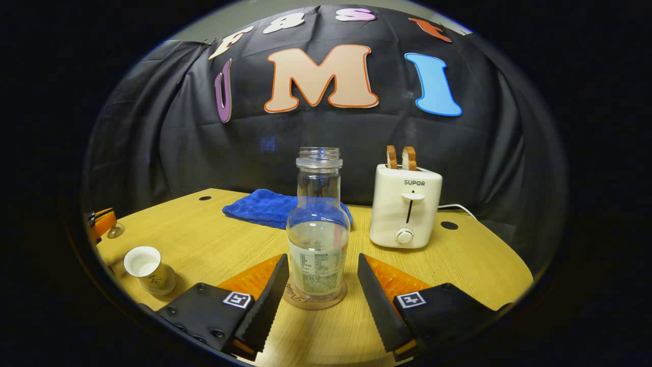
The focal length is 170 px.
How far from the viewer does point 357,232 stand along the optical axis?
0.375 m

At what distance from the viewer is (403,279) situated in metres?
0.092

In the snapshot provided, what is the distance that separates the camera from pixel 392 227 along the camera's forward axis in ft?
0.901

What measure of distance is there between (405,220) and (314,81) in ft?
1.723

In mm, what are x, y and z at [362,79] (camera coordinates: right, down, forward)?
(115, -388, 398)

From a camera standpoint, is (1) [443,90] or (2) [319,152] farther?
(1) [443,90]

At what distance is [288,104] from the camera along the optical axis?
47.9 centimetres

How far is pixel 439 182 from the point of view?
0.766ft

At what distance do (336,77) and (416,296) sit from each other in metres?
0.591

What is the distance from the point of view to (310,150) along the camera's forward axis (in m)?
0.123

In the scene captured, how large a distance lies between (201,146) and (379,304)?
936mm

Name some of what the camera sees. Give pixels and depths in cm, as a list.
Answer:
- coaster (307,304): 15.7 cm
- blue cloth (265,209): 43.3 cm
- bottle (318,239): 12.9 cm

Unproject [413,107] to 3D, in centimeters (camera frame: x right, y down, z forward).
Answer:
(26.9, -28.1, 39.3)

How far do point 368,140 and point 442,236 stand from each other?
375 millimetres

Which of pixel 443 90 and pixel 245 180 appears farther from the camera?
pixel 245 180

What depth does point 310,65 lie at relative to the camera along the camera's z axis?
0.410 m

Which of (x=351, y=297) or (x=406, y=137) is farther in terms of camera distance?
(x=406, y=137)

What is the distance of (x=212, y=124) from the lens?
0.571 m
